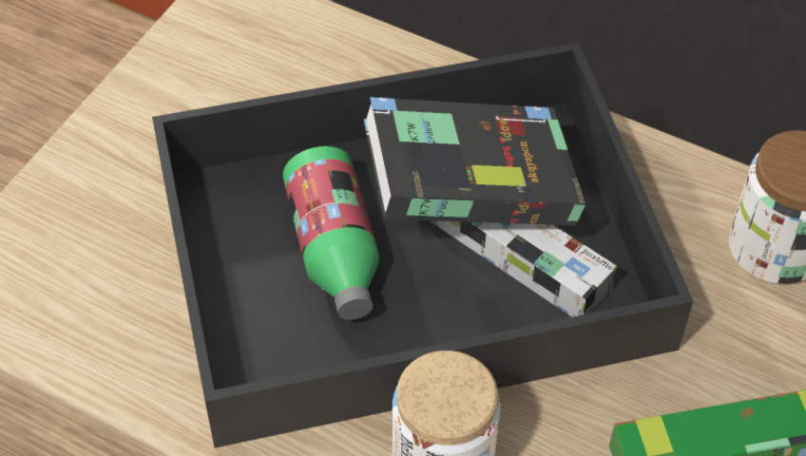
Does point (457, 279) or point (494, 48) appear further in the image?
point (494, 48)

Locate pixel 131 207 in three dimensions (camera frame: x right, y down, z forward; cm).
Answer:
(-24.8, -1.9, 130.6)

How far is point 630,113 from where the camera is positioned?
174.2 cm

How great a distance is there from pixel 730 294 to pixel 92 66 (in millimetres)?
1356

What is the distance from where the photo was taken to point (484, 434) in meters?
1.061

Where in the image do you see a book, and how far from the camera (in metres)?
(471,162), 1.207 metres

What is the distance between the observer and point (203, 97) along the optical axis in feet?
4.554

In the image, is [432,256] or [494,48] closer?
[432,256]

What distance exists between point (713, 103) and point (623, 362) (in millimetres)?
547

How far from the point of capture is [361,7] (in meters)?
1.846

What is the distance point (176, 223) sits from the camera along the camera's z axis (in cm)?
120.1

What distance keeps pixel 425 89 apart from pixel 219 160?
20.3 centimetres

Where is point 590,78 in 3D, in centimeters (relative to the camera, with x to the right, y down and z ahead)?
(17.2, -13.7, 130.5)

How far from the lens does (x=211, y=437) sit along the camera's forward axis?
1.164 meters

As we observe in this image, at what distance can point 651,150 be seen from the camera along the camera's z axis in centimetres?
135.2

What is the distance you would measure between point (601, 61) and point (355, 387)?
70.7 centimetres

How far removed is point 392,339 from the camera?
1219 mm

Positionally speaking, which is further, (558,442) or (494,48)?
(494,48)
